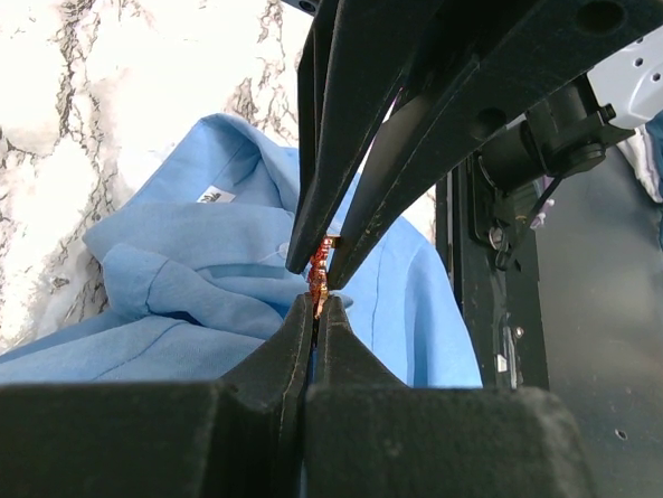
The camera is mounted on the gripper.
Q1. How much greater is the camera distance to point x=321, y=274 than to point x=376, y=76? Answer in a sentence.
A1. Compared with point x=376, y=76, point x=321, y=274 is farther from the lens by 45 mm.

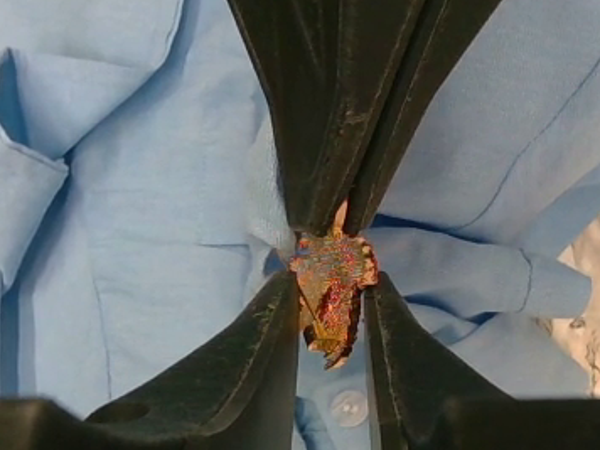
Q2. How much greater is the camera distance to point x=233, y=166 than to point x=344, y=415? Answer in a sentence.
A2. Compared with point x=344, y=415, point x=233, y=166 is farther from the lens by 98 mm.

